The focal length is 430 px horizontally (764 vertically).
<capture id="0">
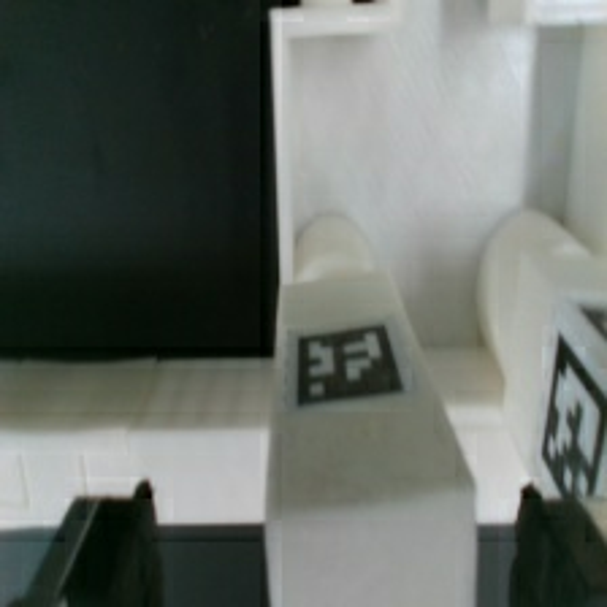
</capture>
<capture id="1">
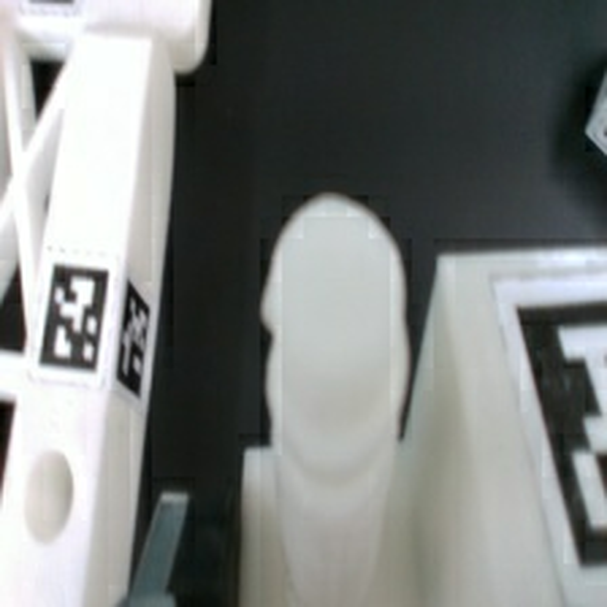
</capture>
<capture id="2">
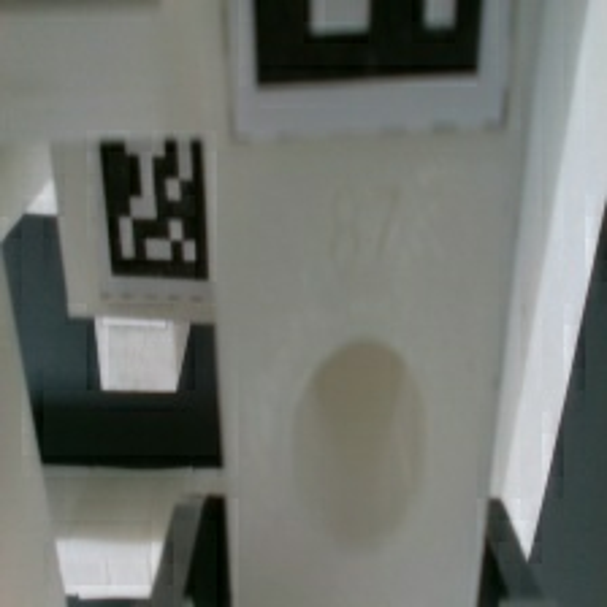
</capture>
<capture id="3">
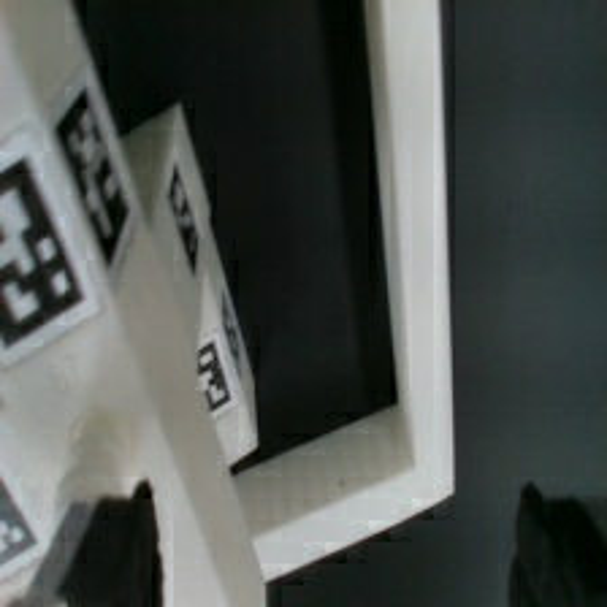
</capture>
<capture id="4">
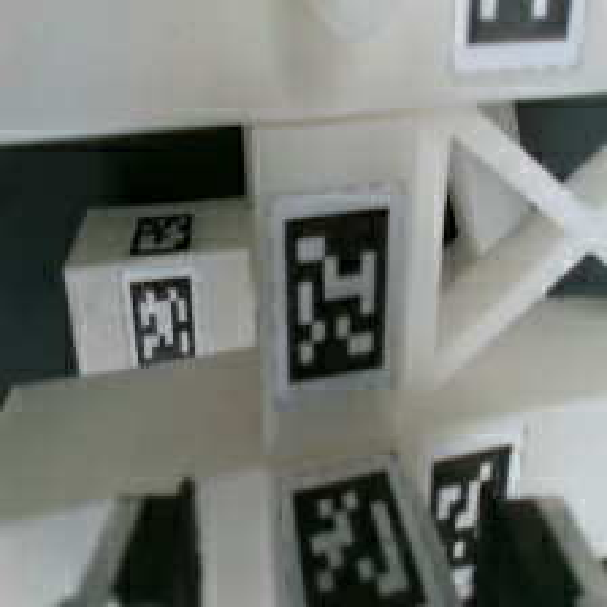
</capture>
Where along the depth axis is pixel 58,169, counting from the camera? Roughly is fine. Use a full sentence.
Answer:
Seen from the camera, pixel 58,169 lies at a depth of 17 cm.
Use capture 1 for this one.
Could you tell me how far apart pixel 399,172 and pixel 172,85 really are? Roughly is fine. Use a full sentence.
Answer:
Going straight from pixel 399,172 to pixel 172,85 covers 10 cm.
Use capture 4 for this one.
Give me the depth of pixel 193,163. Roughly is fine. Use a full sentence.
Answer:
Pixel 193,163 is at a depth of 18 cm.
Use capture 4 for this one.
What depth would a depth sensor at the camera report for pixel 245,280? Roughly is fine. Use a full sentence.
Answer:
Pixel 245,280 sits 14 cm from the camera.
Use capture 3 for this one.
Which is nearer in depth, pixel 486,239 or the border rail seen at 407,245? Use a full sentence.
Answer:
Looking at pixel 486,239 and the border rail seen at 407,245, the camera sits closer to the border rail seen at 407,245.
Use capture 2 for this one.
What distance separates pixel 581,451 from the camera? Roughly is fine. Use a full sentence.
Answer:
The distance between the lens and pixel 581,451 is 23 cm.
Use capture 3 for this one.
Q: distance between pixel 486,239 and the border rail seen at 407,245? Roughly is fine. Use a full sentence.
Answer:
As the crow flies, pixel 486,239 to the border rail seen at 407,245 is 6 cm.
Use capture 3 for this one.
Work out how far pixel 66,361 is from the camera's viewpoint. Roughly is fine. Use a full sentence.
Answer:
The distance between the lens and pixel 66,361 is 10 cm.
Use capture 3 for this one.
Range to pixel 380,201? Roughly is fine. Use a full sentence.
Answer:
The depth of pixel 380,201 is 21 cm.
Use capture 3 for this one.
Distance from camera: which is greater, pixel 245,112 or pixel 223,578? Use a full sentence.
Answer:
Checking pixel 245,112 against pixel 223,578, the farther from the camera turns out to be pixel 245,112.
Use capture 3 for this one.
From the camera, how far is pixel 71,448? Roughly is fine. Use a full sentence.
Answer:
Pixel 71,448 appears at a camera distance of 10 cm.
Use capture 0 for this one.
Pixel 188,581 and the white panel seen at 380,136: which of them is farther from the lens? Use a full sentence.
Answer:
Between pixel 188,581 and the white panel seen at 380,136, the one lying at greater depth is pixel 188,581.
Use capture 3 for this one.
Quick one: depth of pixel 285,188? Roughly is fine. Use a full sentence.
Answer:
From where the picture was taken, pixel 285,188 is about 20 cm away.
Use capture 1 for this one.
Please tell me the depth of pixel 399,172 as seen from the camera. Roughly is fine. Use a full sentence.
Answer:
The range from the camera to pixel 399,172 is 18 cm.
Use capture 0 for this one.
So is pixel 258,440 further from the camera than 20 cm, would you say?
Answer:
No
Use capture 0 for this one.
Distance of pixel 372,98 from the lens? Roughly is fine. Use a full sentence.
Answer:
The distance between the lens and pixel 372,98 is 14 cm.
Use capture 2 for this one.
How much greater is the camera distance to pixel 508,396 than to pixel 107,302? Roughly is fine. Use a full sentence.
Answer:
Measured from the camera, pixel 508,396 sits behind pixel 107,302 by 12 cm.
